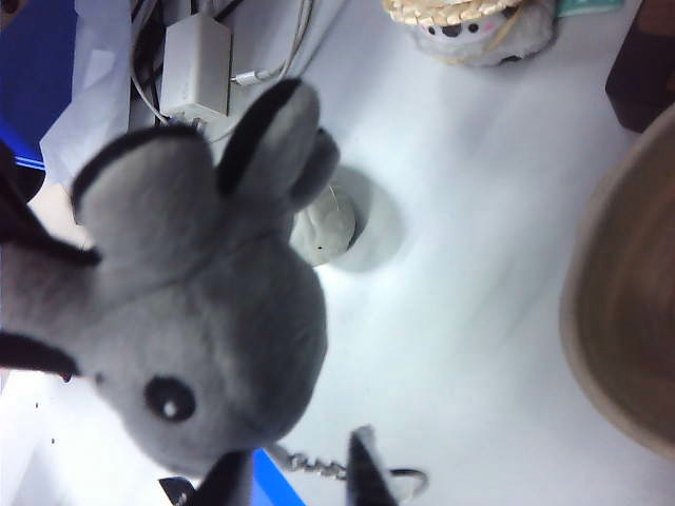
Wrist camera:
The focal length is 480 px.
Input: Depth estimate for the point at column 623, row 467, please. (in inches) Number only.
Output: 7.6
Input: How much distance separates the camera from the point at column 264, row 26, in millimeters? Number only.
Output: 349
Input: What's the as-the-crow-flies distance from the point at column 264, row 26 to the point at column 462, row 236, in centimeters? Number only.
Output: 22.2
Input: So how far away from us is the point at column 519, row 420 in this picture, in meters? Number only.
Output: 0.219
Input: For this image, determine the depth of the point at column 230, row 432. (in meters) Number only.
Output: 0.083
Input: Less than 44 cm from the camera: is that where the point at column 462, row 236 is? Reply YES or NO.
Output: YES
